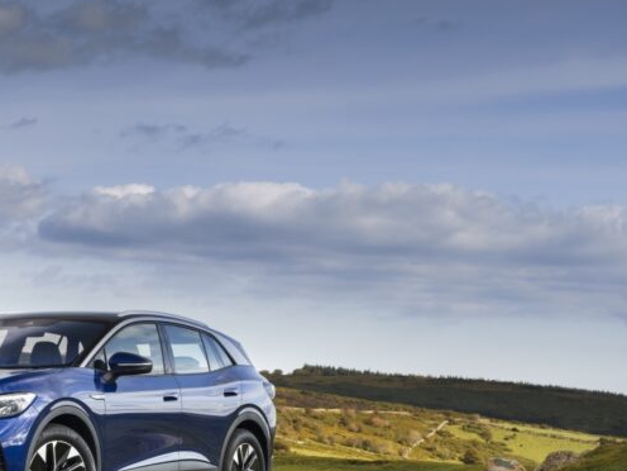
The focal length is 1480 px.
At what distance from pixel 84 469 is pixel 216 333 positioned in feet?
10.7

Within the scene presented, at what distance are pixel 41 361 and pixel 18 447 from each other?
1440 mm

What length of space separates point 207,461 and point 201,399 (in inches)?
25.4

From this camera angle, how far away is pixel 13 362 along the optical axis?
13.8 metres

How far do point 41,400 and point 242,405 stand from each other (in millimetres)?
3451

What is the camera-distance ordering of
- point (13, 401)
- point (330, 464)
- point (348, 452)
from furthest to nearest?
point (348, 452) → point (330, 464) → point (13, 401)

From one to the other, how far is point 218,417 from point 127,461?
5.61 ft

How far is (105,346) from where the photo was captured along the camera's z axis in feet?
46.1

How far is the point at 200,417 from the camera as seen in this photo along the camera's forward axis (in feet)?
49.4

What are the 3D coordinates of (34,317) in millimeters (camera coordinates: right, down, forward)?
(-2764, 809, 14538)

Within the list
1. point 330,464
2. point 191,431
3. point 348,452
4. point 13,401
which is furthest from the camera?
point 348,452

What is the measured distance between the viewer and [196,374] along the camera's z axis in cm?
1528

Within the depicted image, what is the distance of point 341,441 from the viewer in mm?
75067

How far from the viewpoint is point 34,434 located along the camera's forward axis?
12.6 m

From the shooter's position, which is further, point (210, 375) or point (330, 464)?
point (330, 464)

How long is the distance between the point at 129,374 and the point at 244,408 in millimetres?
2169

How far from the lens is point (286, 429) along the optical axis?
74.4 m

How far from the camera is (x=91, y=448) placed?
13.4 m

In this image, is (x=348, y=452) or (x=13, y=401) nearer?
(x=13, y=401)

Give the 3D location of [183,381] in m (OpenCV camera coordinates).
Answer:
(-1.32, 1.49, 14.97)

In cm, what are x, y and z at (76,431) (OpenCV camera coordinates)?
(-215, 177, 1328)

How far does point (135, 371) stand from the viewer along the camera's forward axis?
14027 mm
